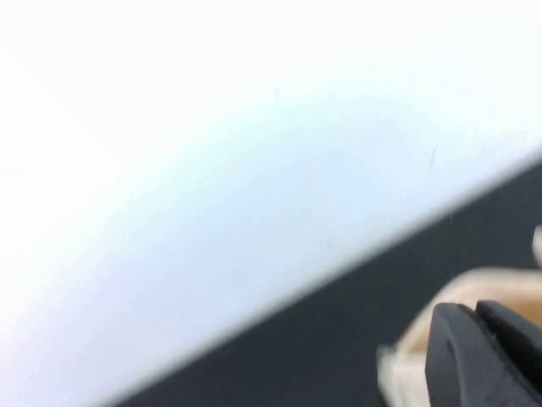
> From the camera's point of view, is the spot at pixel (121,164) or the spot at pixel (461,249) farther away?
[A] the spot at pixel (461,249)
[B] the spot at pixel (121,164)
A
> Which one is more distant from the lens: the spot at pixel (419,142) or the spot at pixel (58,145)?
[A] the spot at pixel (419,142)
[B] the spot at pixel (58,145)
A
> distance from camera to the spot at pixel (395,320)?
[A] 60.6cm
[B] 94.6cm
[C] 147.6cm
A
> I want to know how far the spot at pixel (122,343) is from the camera.
[A] 96.1cm
[B] 38.2cm
[C] 60.6cm
[D] 24.1cm
C
> camera to the spot at pixel (294,204) distance pls
[A] 134.7cm
[B] 63.1cm
[C] 287.7cm
B
> Measure how far the spot at pixel (294,204) and the spot at pixel (58,145) are from each other.
[A] 17.6cm
[B] 27.7cm
B
